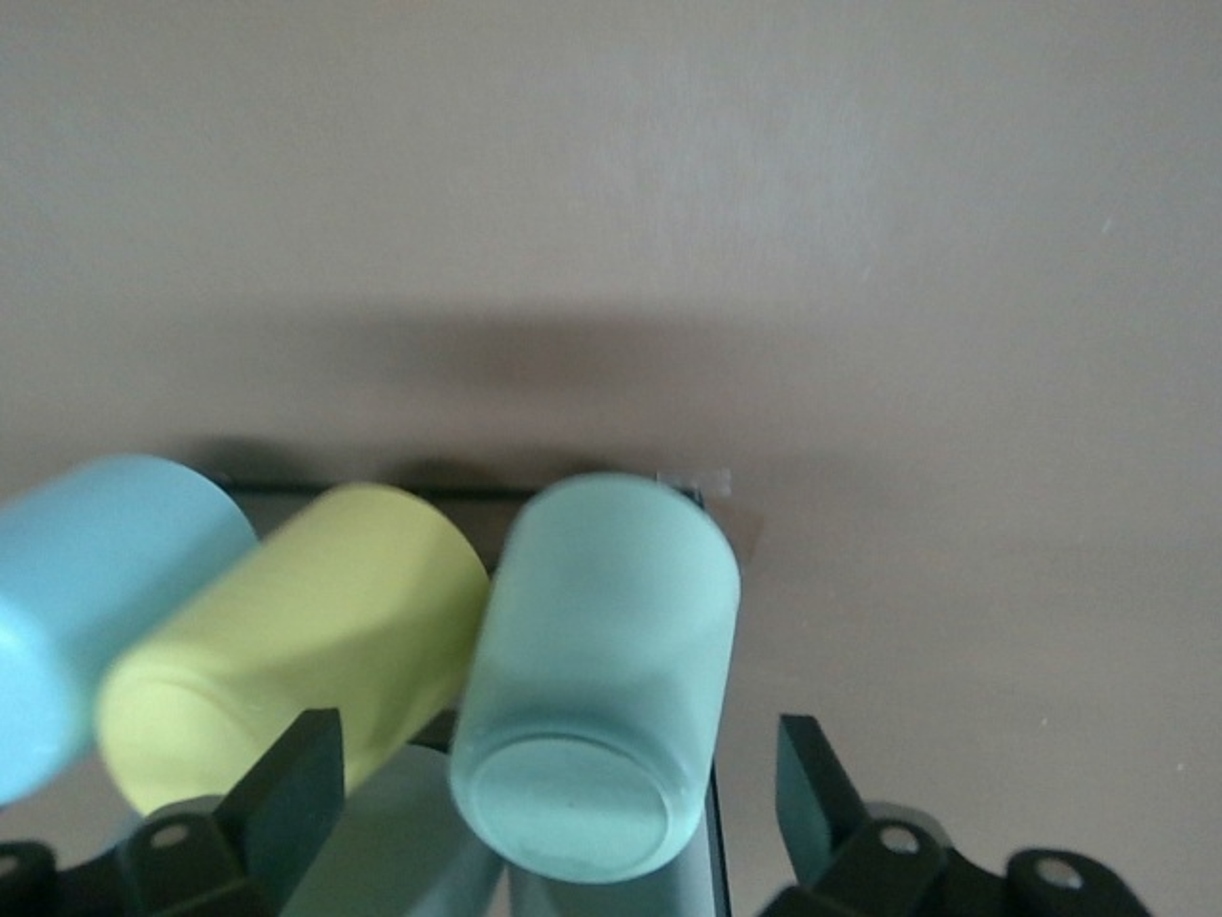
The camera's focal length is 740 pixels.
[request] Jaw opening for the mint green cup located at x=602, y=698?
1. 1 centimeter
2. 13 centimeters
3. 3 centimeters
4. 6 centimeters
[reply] 4.
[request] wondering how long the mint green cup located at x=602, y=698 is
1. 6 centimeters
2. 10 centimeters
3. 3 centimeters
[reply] 2.
